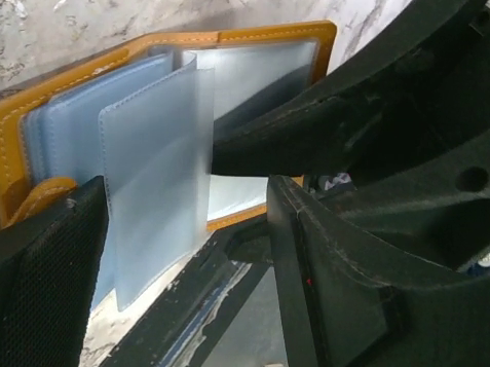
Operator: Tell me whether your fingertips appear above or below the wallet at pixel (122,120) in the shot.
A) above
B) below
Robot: B) below
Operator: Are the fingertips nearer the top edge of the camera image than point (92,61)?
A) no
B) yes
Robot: A) no
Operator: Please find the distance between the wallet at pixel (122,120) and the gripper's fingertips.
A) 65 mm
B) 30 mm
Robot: B) 30 mm
